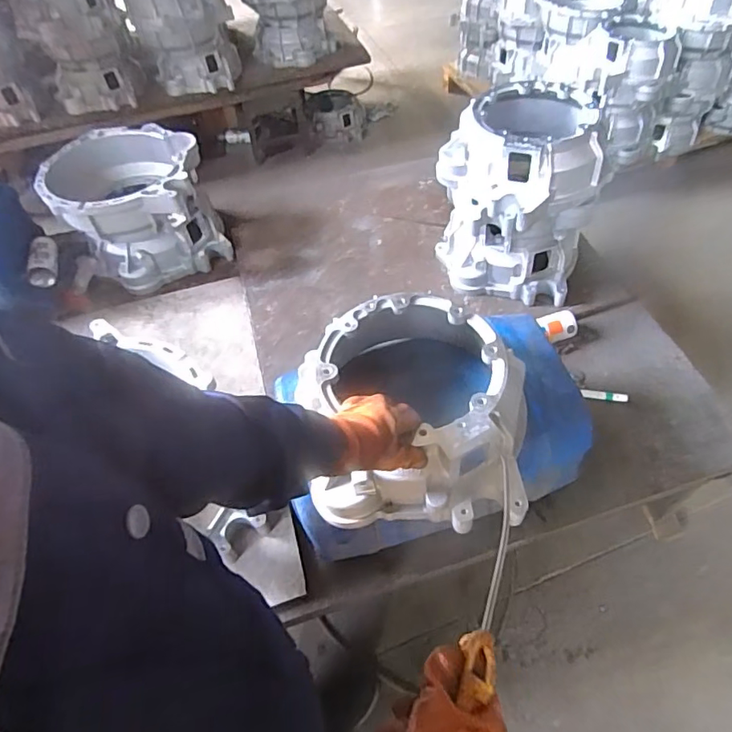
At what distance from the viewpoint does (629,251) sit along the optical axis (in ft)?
6.212

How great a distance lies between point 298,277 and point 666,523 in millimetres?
1139

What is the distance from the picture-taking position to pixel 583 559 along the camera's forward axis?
131.2 cm

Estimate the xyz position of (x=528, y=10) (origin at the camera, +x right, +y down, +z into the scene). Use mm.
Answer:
(677, -1473, 2107)

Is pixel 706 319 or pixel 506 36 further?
pixel 506 36

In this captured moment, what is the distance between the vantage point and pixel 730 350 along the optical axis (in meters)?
1.652

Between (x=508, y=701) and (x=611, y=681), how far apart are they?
0.240 m

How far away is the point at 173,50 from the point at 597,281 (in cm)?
190.7

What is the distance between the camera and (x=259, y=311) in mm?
1295

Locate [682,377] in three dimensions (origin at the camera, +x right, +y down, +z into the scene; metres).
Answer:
(0.669, 0.024, 1.059)

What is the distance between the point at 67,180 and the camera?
4.702ft

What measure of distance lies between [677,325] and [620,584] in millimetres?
942

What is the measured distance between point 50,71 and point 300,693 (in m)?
2.760

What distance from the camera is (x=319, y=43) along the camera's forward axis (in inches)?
88.78

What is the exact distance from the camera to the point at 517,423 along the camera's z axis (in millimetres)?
697

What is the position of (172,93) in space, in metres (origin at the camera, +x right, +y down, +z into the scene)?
(-0.772, -1.110, 2.226)

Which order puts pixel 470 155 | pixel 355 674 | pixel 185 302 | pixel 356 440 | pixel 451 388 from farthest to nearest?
1. pixel 185 302
2. pixel 355 674
3. pixel 470 155
4. pixel 451 388
5. pixel 356 440

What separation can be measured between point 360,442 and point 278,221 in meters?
1.118

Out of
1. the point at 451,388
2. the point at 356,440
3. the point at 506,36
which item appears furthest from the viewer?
the point at 506,36

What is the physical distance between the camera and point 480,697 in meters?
0.386

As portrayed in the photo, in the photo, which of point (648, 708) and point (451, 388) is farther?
point (648, 708)

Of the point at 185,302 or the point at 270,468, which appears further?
the point at 185,302

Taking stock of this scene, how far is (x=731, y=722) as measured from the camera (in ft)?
3.559
